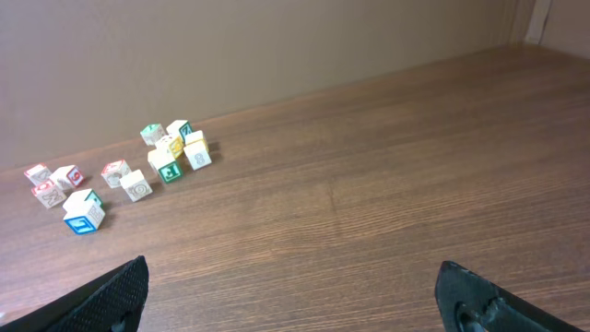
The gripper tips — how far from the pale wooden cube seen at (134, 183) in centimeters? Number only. 39.5
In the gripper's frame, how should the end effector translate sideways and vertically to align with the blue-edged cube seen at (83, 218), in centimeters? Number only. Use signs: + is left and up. [27.2, -15.0]
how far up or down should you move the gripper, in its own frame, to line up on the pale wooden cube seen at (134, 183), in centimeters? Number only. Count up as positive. -12.7
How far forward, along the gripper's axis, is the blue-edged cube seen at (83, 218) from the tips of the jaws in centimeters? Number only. 24.7
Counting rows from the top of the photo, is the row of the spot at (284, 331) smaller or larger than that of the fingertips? larger
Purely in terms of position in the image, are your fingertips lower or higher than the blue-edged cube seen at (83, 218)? lower
